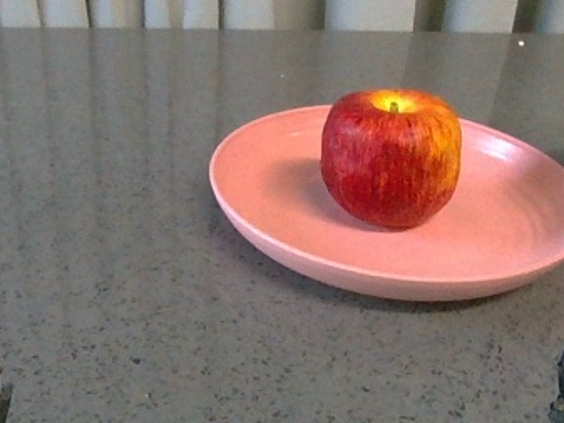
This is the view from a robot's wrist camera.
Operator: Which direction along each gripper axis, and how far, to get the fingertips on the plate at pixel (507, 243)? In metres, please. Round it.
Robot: 0.14 metres to the right, 0.11 metres down, 0.21 metres forward.
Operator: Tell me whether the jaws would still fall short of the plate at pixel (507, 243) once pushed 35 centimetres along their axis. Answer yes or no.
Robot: No.
